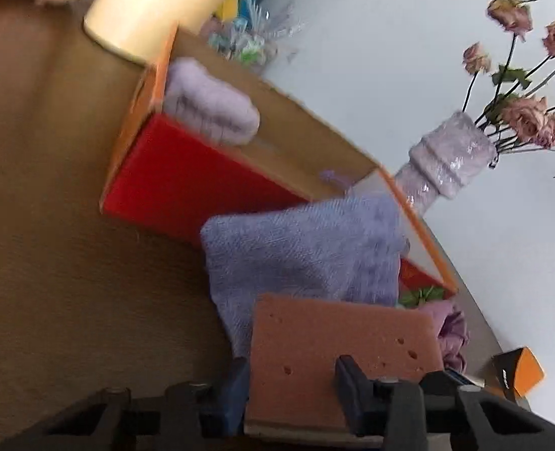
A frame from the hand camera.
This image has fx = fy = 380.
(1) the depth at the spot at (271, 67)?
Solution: Roughly 196.8 cm
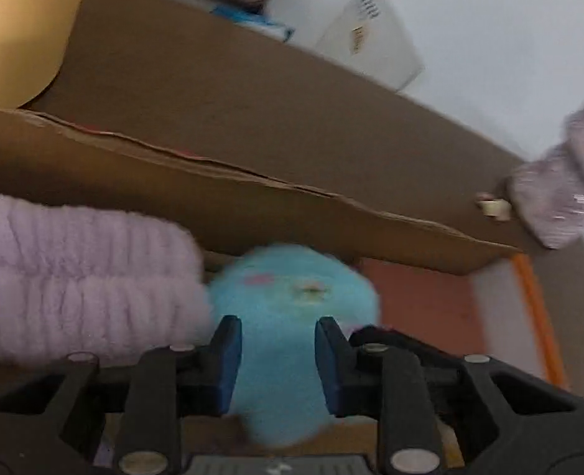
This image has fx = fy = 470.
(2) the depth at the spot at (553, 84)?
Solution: Roughly 72.8 cm
